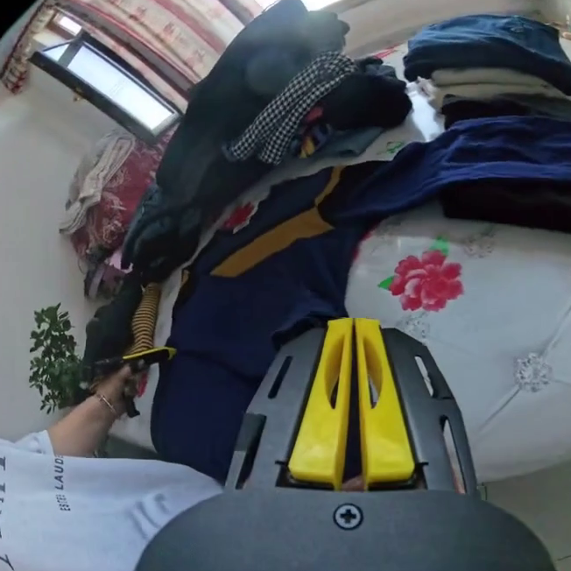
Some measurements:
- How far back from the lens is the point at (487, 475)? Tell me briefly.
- The point at (487, 475) is at a depth of 11.7 cm.
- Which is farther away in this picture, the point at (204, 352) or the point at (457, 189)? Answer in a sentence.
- For the point at (204, 352) versus the point at (457, 189), the deeper object is the point at (204, 352).
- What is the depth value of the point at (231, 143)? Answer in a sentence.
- The picture puts the point at (231, 143) at a depth of 50.4 cm.
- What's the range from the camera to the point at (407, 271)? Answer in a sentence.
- The camera is separated from the point at (407, 271) by 25.6 cm.
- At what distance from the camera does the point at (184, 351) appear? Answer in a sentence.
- The distance between the lens and the point at (184, 351) is 49.7 cm.
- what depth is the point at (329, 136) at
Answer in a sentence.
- From the viewpoint of this photo, the point at (329, 136) is 48.2 cm away.
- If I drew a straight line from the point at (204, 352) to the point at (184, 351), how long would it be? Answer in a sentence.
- The direct distance between the point at (204, 352) and the point at (184, 351) works out to 8.6 cm.
